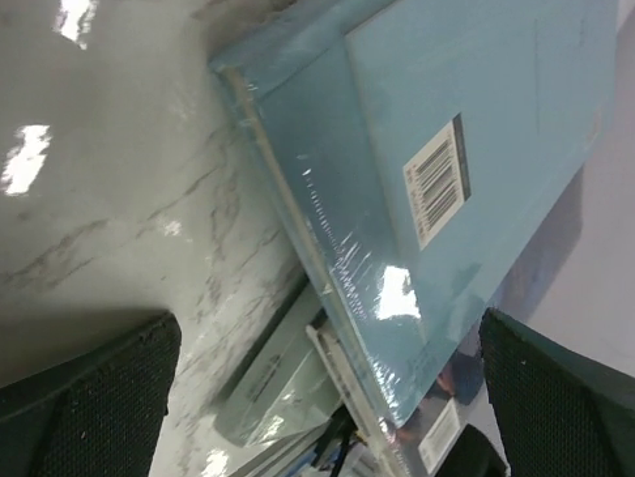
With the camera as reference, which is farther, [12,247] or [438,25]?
[438,25]

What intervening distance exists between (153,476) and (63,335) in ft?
0.363

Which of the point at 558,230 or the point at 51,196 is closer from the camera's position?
the point at 51,196

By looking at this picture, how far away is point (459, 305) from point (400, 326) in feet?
0.140

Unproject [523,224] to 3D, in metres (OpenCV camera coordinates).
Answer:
(0.095, -0.006, 0.233)

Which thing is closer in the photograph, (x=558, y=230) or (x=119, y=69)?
(x=119, y=69)

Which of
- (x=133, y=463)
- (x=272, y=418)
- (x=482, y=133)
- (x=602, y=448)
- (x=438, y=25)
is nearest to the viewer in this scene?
(x=602, y=448)

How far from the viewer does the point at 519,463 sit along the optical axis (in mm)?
113

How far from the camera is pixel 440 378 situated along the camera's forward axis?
234 mm

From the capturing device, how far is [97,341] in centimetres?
12.6

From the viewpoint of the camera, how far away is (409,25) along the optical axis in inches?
5.31

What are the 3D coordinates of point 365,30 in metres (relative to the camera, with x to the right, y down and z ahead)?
(0.012, -0.050, 0.124)

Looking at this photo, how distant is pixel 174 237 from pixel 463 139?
0.098 m

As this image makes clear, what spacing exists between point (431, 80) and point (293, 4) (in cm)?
4.8

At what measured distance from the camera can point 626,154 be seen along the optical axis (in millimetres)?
697

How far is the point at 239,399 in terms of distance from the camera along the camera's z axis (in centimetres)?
20.4

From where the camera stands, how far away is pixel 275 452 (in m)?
0.348

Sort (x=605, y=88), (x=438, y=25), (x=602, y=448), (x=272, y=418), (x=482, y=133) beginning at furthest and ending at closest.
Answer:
1. (x=605, y=88)
2. (x=272, y=418)
3. (x=482, y=133)
4. (x=438, y=25)
5. (x=602, y=448)

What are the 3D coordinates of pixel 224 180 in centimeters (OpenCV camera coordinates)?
(-2.4, -1.5, 13.4)

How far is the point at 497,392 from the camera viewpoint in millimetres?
128

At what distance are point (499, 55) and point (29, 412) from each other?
0.547 feet

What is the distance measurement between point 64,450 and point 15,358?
30mm

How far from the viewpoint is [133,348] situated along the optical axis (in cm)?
11.9
